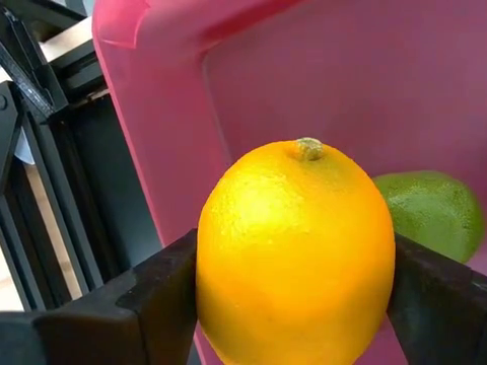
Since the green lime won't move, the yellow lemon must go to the right in the image to meet it.
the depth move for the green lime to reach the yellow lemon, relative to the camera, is closer
